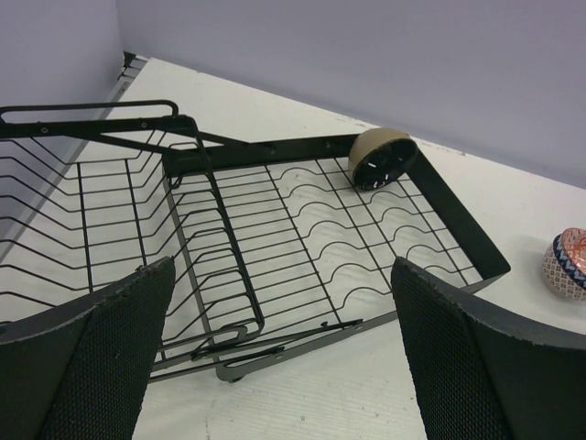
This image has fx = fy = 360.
**depth check: the point at (179, 322) vs the point at (128, 399), which is farther
A. the point at (179, 322)
B. the point at (128, 399)**
A. the point at (179, 322)

**How far away from the viewer does the point at (124, 36) sit?
A. 0.65 meters
B. 0.45 meters**
A. 0.65 meters

**Would you say the point at (98, 240) lies more than 0.2 meters from where the camera is?
A. No
B. Yes**
B. Yes

**For the point at (107, 299) and the point at (328, 393), which is farther from the camera?
A. the point at (328, 393)
B. the point at (107, 299)**
A. the point at (328, 393)

**depth of the point at (40, 114)
A. 0.27 meters
B. 0.82 meters
C. 0.47 meters**
C. 0.47 meters

